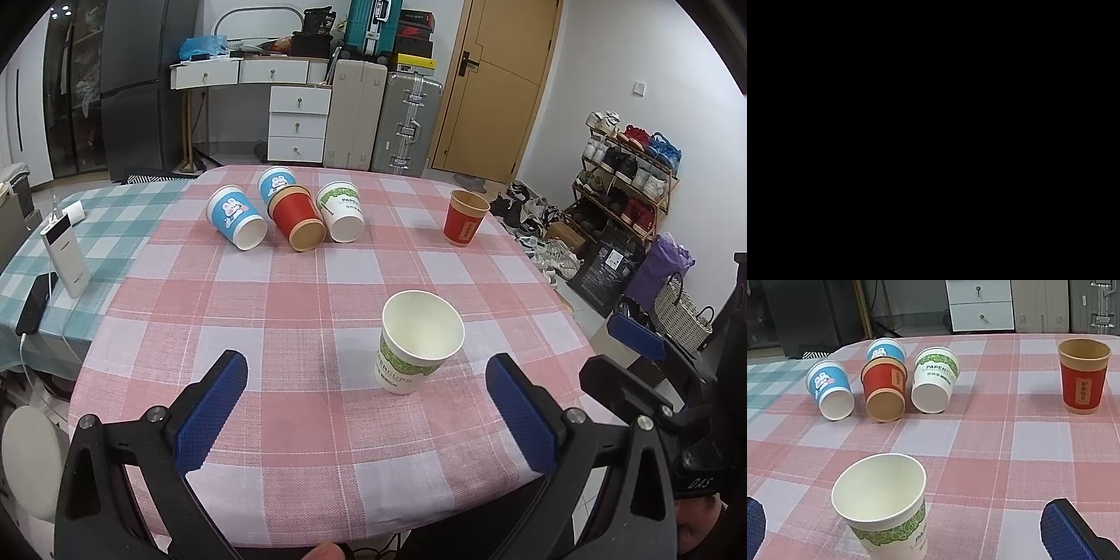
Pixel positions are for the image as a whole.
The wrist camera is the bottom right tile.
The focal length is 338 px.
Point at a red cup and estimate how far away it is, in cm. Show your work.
Position in the image: (883, 388)
Opposite edges: (864, 389), (905, 389)
Span in the image = 905 - 864 = 41 px
True span ~ 6.0 cm
Distance from the camera = focal length * true span / span in the image = 338 * 6.0 / 41 = 49.5 cm
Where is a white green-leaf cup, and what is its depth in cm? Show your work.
Position in the image: (934, 380)
Opposite edges: (913, 378), (955, 382)
Span in the image = sqrt((955 - 913)**2 + (382 - 378)**2) = 42 px
True span ~ 6.1 cm
Distance from the camera = focal length * true span / span in the image = 338 * 6.1 / 42 = 49.1 cm
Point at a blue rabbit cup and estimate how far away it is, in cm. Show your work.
Position in the image: (830, 388)
Opposite edges: (813, 399), (848, 381)
Span in the image = sqrt((848 - 813)**2 + (399 - 381)**2) = 39 px
True span ~ 6.2 cm
Distance from the camera = focal length * true span / span in the image = 338 * 6.2 / 39 = 53.7 cm
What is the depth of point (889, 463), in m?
0.282
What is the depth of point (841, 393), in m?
0.505
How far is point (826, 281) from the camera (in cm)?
194.5
